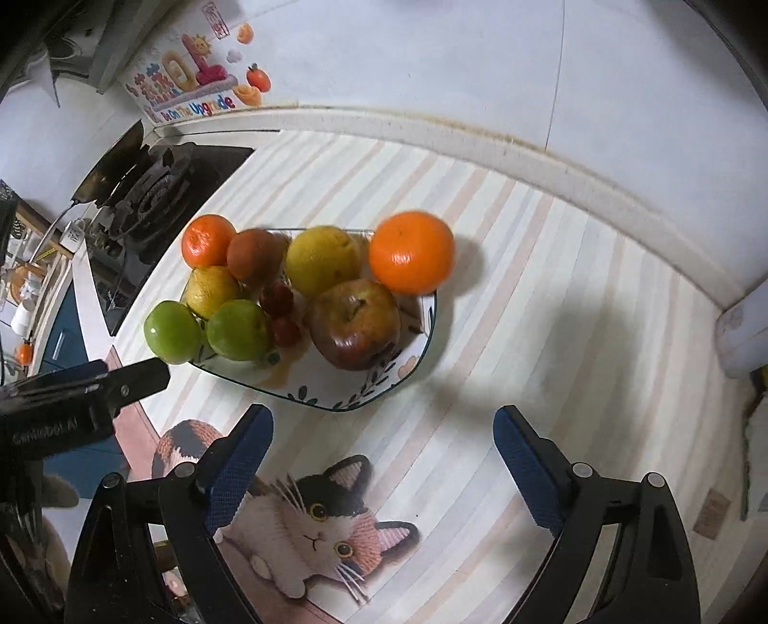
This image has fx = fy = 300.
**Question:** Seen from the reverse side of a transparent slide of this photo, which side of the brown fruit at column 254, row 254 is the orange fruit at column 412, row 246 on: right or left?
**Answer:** left

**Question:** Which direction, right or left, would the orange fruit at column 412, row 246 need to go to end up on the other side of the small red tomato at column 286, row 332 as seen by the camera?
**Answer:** left

